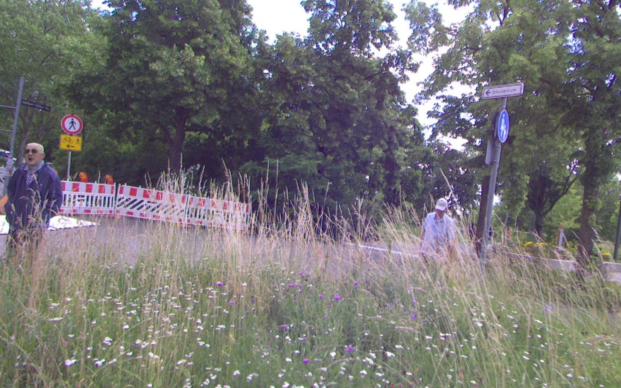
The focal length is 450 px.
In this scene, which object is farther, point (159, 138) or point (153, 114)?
point (159, 138)

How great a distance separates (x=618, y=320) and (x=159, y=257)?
25.7ft

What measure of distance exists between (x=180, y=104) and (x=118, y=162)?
7.03 meters

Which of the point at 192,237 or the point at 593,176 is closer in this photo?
the point at 192,237

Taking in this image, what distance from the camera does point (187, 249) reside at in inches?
184

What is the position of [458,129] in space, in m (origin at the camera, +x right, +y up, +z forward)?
(5.17, 2.16, 15.45)

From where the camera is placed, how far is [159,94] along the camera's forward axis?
52.0 ft

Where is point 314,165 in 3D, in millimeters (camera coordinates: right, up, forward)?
(157, 915, 15068)

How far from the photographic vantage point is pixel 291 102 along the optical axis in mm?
16875

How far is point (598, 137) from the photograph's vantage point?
34.4ft

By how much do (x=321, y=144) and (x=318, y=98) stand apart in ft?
5.66

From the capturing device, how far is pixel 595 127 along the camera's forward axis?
34.6ft

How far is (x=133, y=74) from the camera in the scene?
54.5ft

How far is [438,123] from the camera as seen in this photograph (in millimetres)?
15040

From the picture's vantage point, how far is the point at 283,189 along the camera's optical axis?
55.3 feet

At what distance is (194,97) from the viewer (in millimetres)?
15427

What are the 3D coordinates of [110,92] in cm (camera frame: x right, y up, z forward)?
(-665, 325, 1611)

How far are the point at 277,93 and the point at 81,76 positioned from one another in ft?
21.1

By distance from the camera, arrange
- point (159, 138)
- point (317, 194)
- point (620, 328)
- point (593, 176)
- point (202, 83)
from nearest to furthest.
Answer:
1. point (620, 328)
2. point (593, 176)
3. point (202, 83)
4. point (317, 194)
5. point (159, 138)

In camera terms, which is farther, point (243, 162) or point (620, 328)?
point (243, 162)

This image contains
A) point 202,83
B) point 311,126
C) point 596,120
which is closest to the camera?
point 596,120

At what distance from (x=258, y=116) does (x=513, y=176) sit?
9723mm

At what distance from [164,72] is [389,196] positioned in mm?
32610
